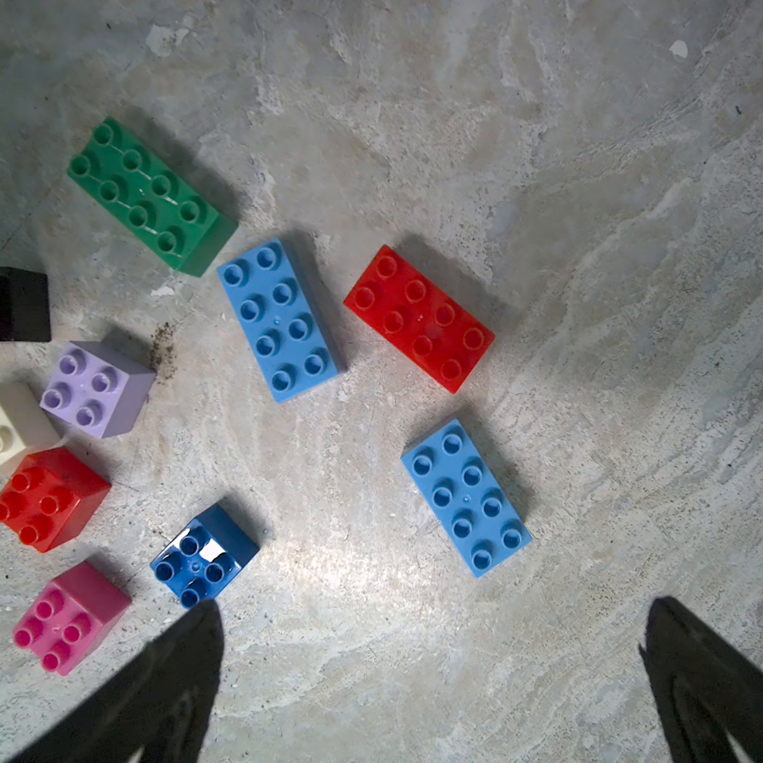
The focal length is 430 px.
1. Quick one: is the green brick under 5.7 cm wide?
Yes.
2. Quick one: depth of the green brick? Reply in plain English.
Somewhere near 18.8 cm.
